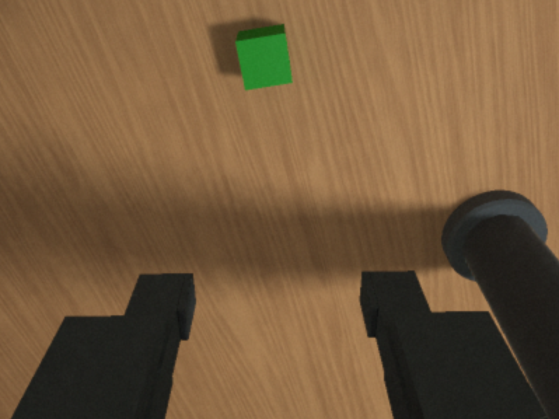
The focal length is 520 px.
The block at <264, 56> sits 36.5 cm from the camera.
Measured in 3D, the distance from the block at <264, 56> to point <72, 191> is 21.2 cm.
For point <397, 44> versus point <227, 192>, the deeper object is point <227, 192>.
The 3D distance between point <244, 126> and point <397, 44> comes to 13.5 cm.
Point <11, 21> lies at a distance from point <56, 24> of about 3.2 cm.
